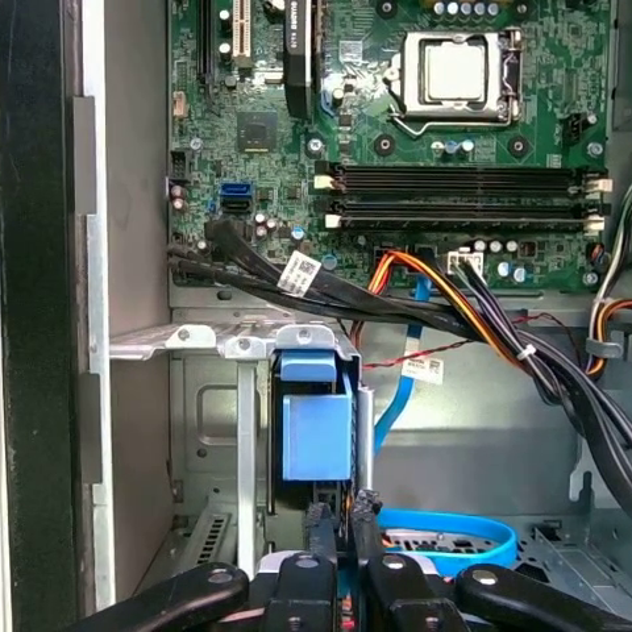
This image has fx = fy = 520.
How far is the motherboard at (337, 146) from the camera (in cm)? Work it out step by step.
True size ≈ 24.1 cm
Endpoints: (171, 146), (605, 146)
Apparent size = 605 − 171 = 434 px
Depth = focal length × true size ÷ apparent size = 520 × 24.1 ÷ 434 = 28.9 cm
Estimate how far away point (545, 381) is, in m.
0.239
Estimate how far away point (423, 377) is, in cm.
25.9
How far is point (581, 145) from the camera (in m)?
0.291
